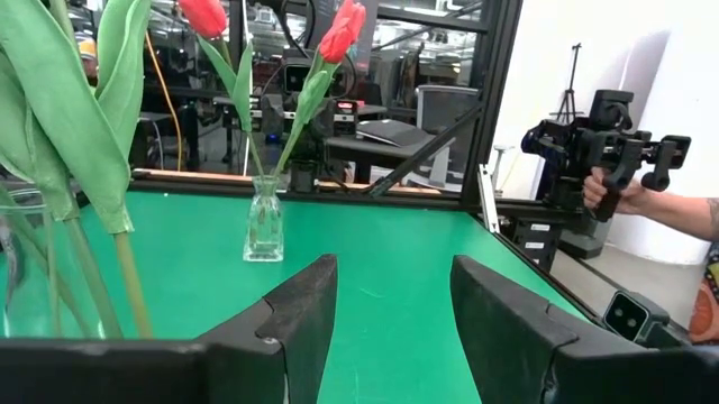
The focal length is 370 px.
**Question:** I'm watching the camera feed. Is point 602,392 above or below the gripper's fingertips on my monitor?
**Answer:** In the picture, point 602,392 is below the gripper's fingertips.

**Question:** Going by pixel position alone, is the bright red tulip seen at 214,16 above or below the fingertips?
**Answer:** The bright red tulip seen at 214,16 appears above the fingertips in the photo.

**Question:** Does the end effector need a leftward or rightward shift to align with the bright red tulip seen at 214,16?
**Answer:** That's left.

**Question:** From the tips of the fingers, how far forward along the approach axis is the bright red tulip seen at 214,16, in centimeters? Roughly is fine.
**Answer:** That'd be 28 cm.

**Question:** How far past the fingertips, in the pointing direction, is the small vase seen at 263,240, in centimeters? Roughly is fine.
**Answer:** Looks like 35 cm.

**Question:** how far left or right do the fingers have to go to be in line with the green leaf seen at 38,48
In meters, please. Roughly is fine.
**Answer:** Roughly 0.10 m to the left.

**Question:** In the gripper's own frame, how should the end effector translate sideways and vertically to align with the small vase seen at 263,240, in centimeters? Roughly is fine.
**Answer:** Shift 15 cm to the left and 16 cm down.

